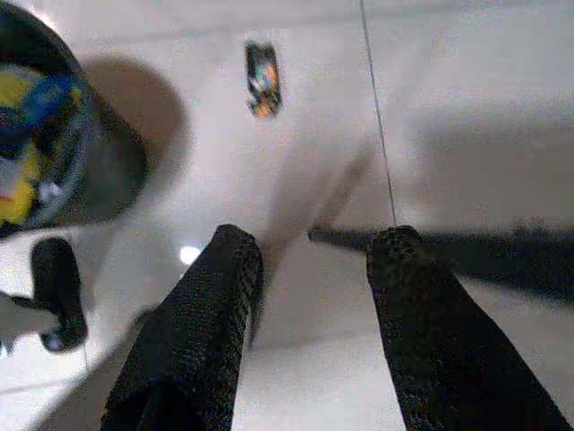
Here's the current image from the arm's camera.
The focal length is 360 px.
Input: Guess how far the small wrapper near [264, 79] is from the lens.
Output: 23.9 in.
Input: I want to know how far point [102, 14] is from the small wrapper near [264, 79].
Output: 11.6 in.
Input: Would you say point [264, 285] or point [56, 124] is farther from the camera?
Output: Point [264, 285].
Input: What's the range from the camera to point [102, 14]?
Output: 24.0 in.
